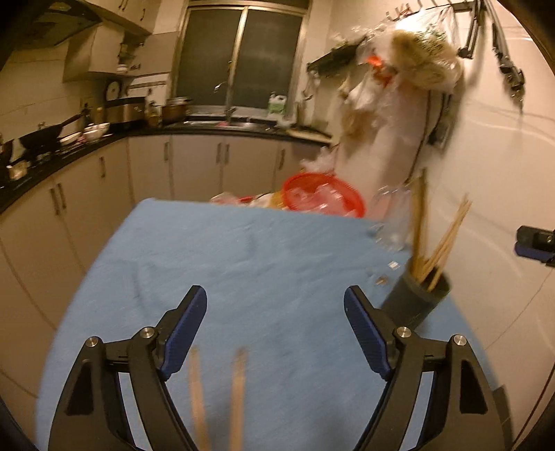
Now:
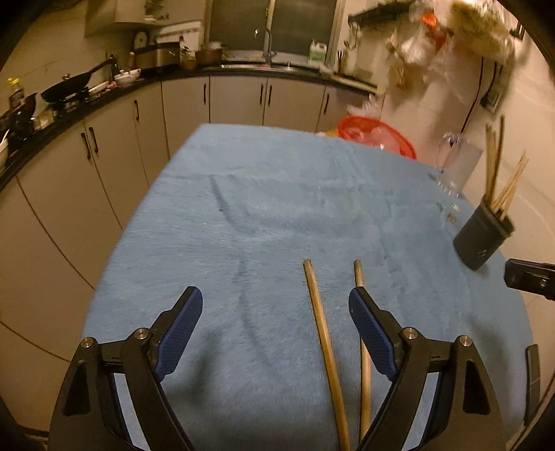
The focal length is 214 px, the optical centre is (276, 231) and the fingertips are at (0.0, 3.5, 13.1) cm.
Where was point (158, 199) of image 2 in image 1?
[91, 284]
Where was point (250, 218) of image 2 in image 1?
[157, 306]
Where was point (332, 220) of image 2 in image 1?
[228, 307]
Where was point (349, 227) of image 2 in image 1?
[244, 313]
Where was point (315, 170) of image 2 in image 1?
[229, 250]
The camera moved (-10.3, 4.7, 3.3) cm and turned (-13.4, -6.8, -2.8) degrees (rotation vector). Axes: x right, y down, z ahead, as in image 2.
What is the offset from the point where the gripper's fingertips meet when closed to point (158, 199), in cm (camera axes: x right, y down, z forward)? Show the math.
Same point in image 1: (91, 284)
Lens distortion: too large to triangulate
Estimated depth ≈ 24.2 cm
Right of the camera ≈ -15.1 cm
Down from the camera ≈ -4.0 cm
Offset = (right, down, depth) - fingertips = (-15.1, -4.0, 24.2) - (0.0, 3.5, 13.1) = (-15.1, -7.5, 11.1) cm
Would closing now pinch that exact spot? no
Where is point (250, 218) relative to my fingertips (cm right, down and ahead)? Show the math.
Same point in image 1: (157, 306)
Lens distortion: too large to triangulate
Estimated depth ≈ 24.0 cm
Right of the camera = (x - centre x) × depth / focal length = (250 - 276) × 24.0 / 214 = -2.9 cm
Down from the camera = (y - centre y) × depth / focal length = (218 - 231) × 24.0 / 214 = -1.5 cm
Offset = (right, down, depth) - fingertips = (-2.9, -1.5, 24.0) - (0.0, 3.5, 13.1) = (-2.9, -5.0, 10.9) cm
Would closing now pinch that exact spot? no
